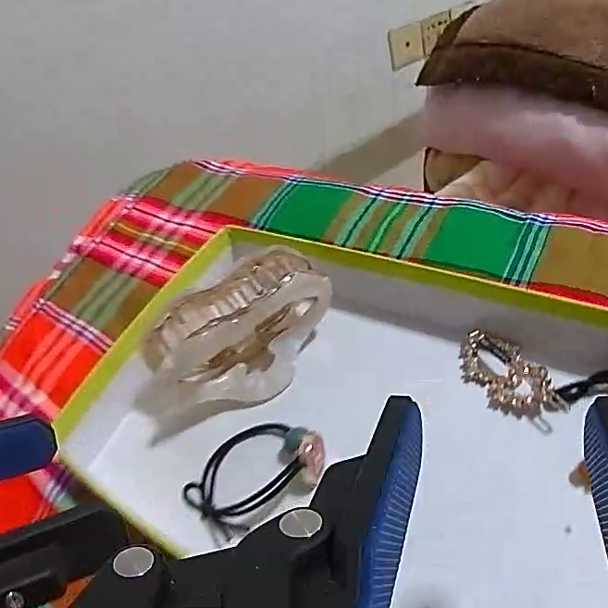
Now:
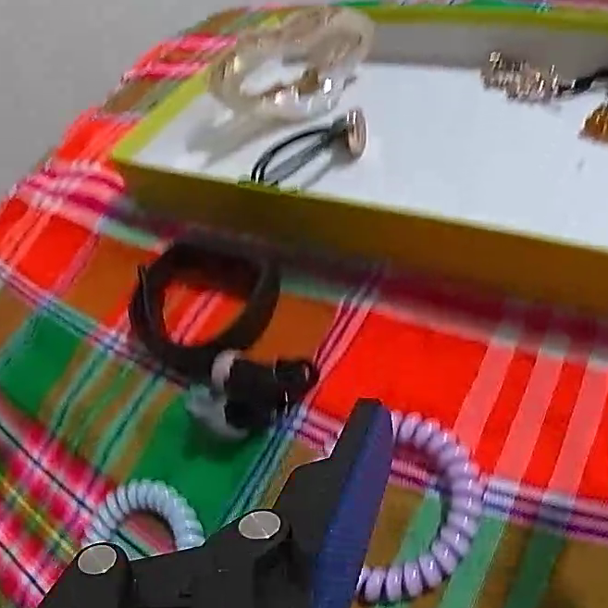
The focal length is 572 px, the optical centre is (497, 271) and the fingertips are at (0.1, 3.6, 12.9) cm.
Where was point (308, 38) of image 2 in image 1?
[255, 304]
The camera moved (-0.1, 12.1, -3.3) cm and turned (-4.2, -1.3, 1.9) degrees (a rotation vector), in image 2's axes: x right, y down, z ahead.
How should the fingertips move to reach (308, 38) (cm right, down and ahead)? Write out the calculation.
Same point in image 1: (255, 304)
Lens distortion: too large to triangulate
Depth ~ 25.7 cm
Right of the camera ~ -9.4 cm
Down from the camera ~ -11.6 cm
Offset = (right, down, depth) - fingertips = (-9.4, -11.6, 25.7) - (0.1, 3.6, 12.9) = (-9.5, -15.2, 12.8) cm
Would closing now pinch that exact spot? no
